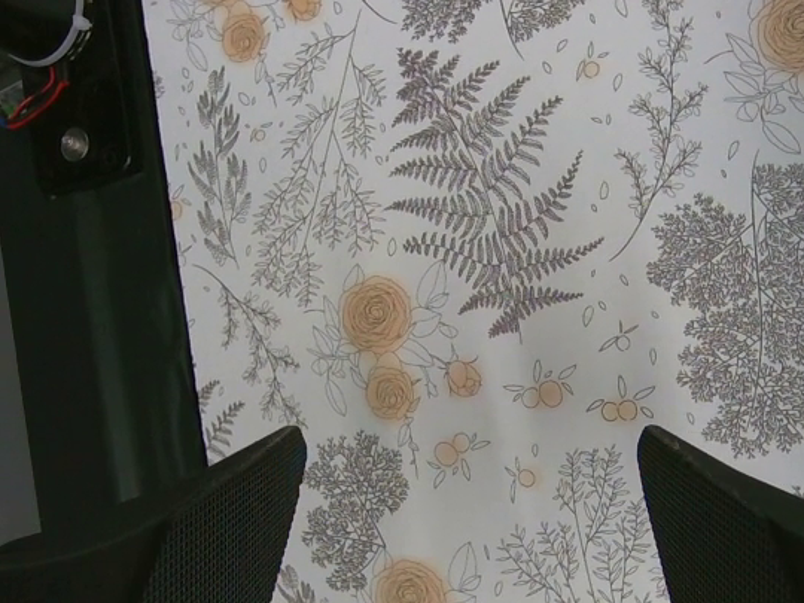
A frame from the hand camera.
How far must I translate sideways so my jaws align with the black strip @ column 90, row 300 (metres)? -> left by 0.230 m
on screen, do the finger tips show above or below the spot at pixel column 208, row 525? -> above
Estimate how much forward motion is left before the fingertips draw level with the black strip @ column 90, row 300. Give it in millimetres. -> about 170 mm
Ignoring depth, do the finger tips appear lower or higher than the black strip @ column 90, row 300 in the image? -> lower
